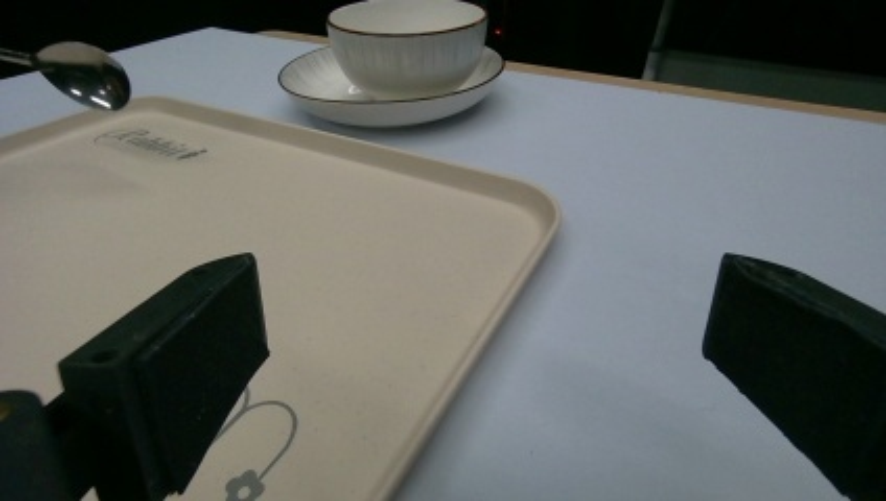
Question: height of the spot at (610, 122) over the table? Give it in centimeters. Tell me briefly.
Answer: Its height is 0.0 cm.

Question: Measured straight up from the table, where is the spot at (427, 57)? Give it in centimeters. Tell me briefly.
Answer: Its height is 5.4 cm.

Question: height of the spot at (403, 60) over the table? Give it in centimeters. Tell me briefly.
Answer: Its height is 5.3 cm.

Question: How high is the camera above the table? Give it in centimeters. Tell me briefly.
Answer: It's 13.7 cm up.

